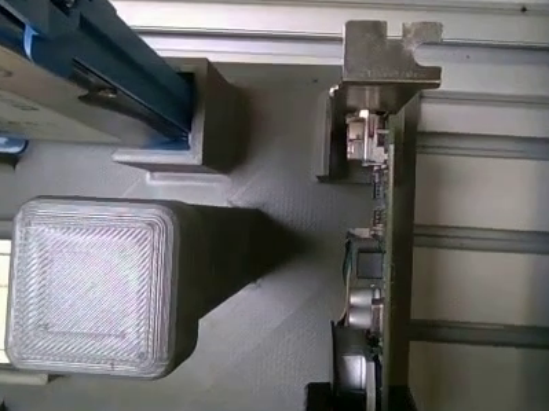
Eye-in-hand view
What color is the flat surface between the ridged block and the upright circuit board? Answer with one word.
Grey
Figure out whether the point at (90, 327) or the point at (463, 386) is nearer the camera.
the point at (90, 327)
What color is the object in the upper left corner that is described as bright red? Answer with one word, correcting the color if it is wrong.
Blue
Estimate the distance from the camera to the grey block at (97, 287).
3.4 inches
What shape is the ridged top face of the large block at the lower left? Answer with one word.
Square
